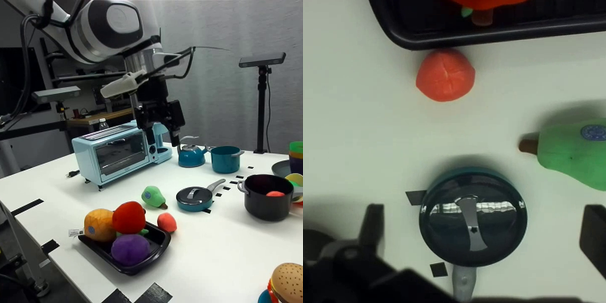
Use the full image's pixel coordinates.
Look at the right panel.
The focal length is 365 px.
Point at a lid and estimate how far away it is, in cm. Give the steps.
Position in the image: (496, 238)
Edges: (436, 182), (508, 255)
Apparent size = √((508 - 436)² + (255 - 182)²) = 103 px
True size ≈ 11.4 cm
Distance from the camera = focal length × true size / apparent size = 365 × 11.4 / 103 = 40.4 cm
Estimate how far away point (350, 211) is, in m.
0.424
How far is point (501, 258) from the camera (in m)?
0.399
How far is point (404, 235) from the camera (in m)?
0.431
